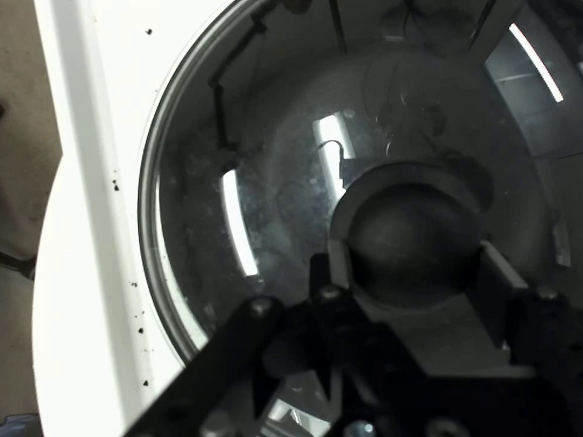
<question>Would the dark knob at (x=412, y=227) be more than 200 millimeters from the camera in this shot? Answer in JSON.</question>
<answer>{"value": false}</answer>
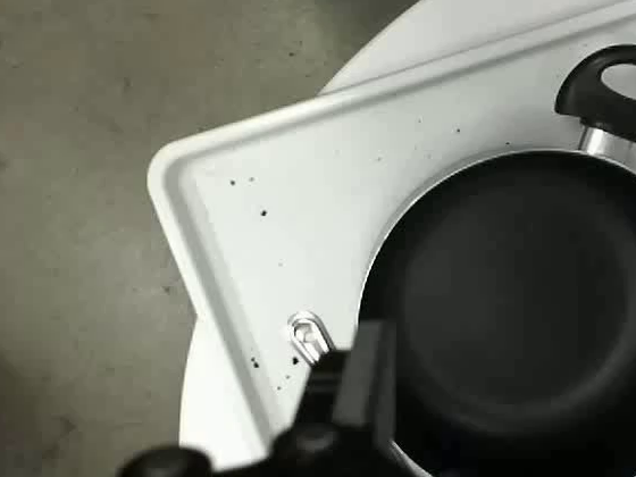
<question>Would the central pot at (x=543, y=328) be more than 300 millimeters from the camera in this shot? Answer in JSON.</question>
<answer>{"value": true}</answer>
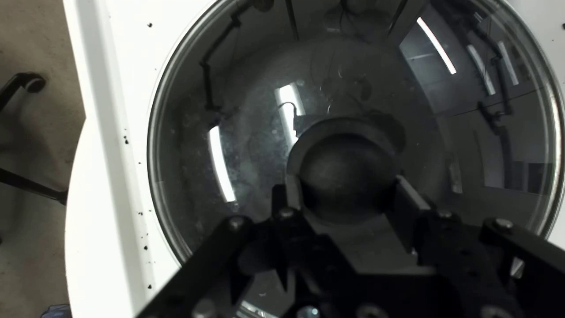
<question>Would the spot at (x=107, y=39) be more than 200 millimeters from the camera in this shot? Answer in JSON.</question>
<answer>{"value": true}</answer>
